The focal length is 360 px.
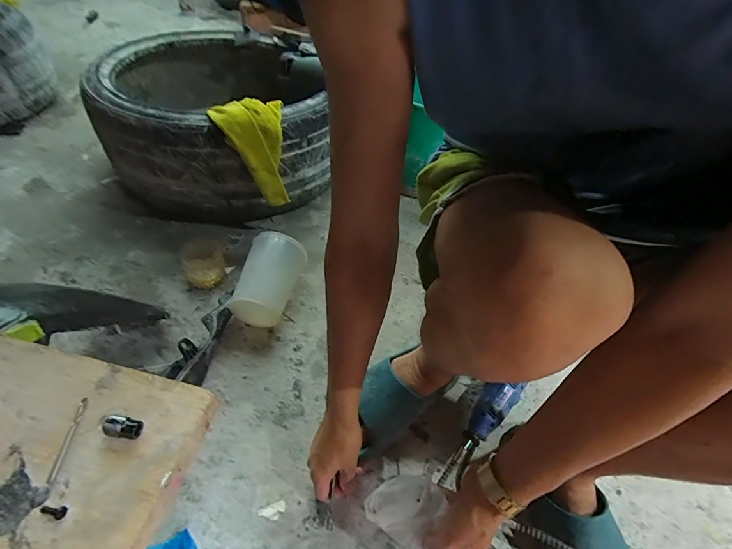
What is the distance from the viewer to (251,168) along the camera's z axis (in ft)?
2.36

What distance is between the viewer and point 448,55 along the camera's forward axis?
0.25 m

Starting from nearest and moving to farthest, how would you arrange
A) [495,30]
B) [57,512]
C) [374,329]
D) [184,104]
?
1. [57,512]
2. [495,30]
3. [374,329]
4. [184,104]

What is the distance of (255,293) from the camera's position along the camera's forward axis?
656 millimetres

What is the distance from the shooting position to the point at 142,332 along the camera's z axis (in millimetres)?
661

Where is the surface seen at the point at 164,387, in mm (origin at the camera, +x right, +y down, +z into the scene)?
(-123, 69, 220)

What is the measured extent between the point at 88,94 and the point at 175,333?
0.54 meters

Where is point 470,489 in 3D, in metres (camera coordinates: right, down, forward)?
(0.113, 0.234, 0.390)

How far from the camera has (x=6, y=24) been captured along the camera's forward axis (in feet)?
3.40

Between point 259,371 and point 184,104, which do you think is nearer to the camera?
point 259,371

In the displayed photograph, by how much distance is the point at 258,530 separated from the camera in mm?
488

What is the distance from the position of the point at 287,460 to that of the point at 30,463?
40.7cm

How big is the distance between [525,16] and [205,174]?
682mm

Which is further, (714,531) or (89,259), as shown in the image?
(89,259)

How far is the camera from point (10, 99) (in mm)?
1071

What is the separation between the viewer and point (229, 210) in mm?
802

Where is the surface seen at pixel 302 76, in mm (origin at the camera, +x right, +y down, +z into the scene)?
(-156, -487, 897)

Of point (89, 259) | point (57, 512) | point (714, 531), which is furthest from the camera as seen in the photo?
point (89, 259)

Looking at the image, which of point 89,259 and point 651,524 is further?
point 89,259

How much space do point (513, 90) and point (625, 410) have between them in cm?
25.0

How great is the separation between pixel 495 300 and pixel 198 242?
2.333ft

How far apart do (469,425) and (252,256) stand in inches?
18.87

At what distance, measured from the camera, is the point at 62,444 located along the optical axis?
0.19m
